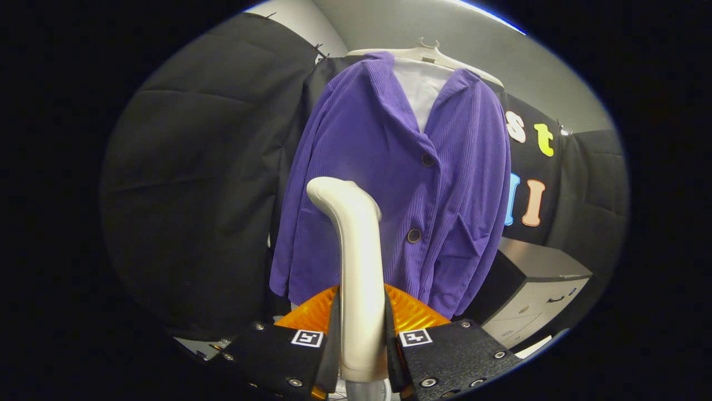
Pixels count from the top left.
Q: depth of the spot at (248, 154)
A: 62.5cm or so.
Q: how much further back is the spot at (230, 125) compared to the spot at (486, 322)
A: 24.3cm farther.
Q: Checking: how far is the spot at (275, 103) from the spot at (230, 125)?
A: roughly 27.1cm
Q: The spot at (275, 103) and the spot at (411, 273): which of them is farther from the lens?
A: The spot at (275, 103), by depth.
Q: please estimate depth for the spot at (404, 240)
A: Around 24.6cm.
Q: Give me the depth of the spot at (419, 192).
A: Roughly 24.4cm from the viewpoint.
